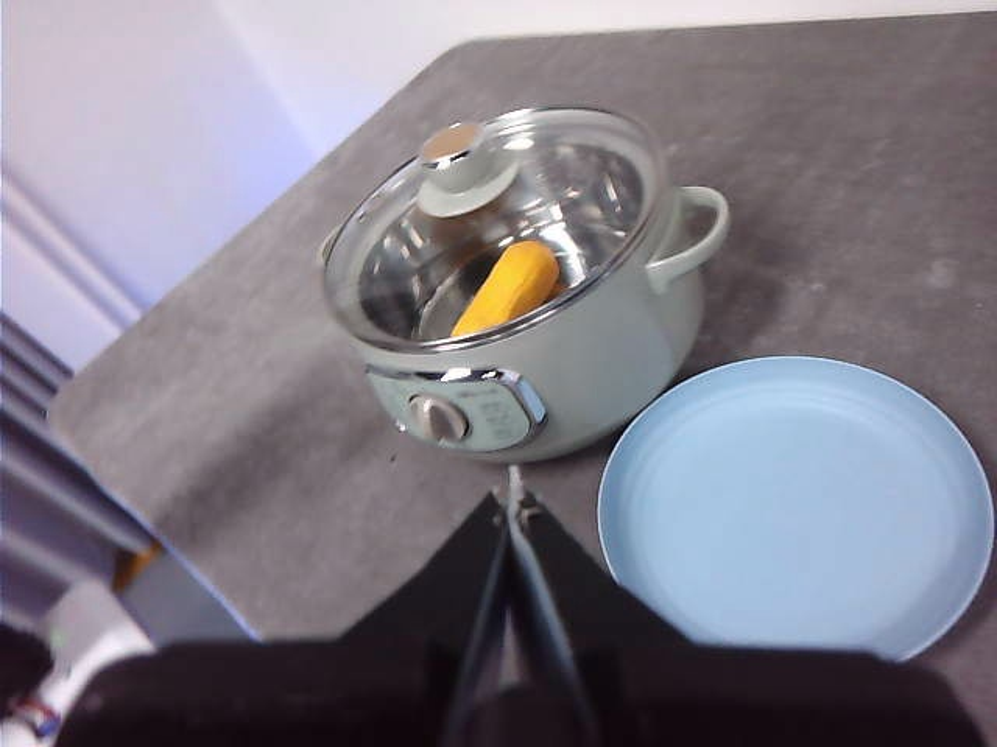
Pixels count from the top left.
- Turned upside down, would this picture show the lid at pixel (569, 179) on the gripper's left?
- yes
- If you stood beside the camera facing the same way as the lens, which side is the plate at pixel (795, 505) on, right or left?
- right
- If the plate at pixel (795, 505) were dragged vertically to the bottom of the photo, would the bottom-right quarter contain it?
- yes
